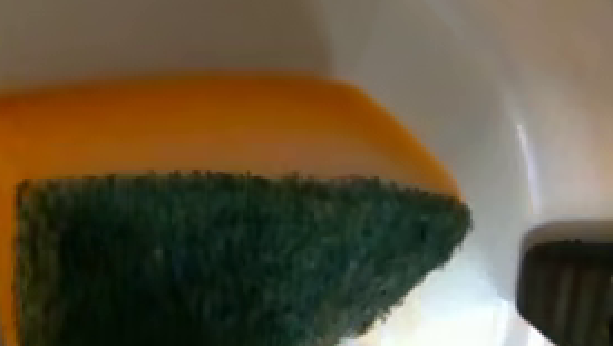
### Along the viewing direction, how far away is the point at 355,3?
0.104 metres

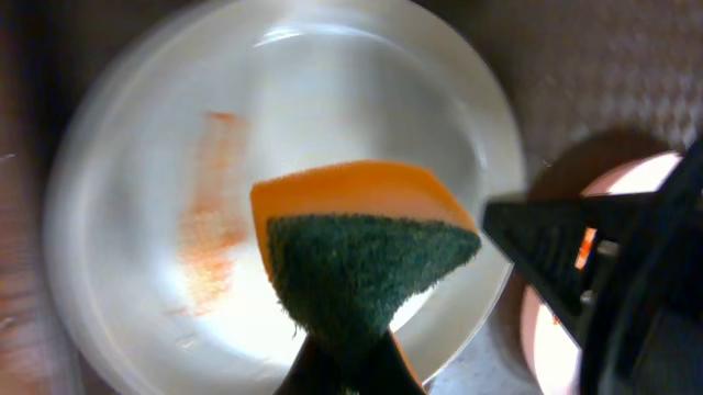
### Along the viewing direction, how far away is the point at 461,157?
0.184 metres

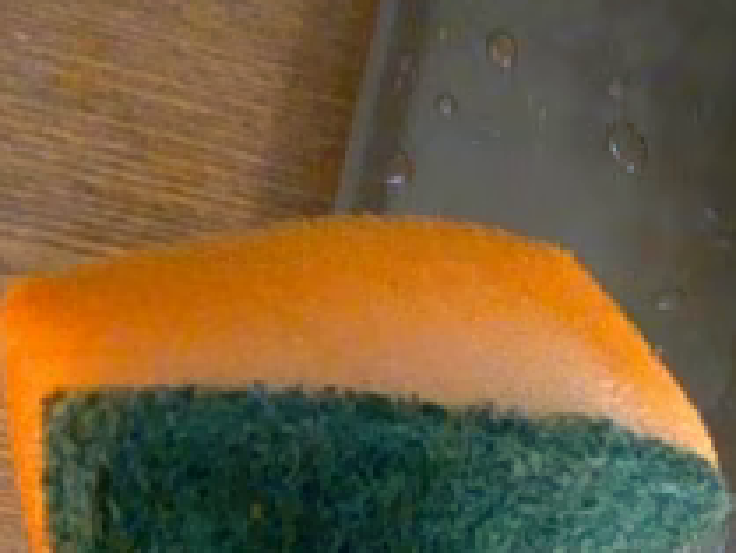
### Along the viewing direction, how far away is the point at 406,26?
0.247 metres

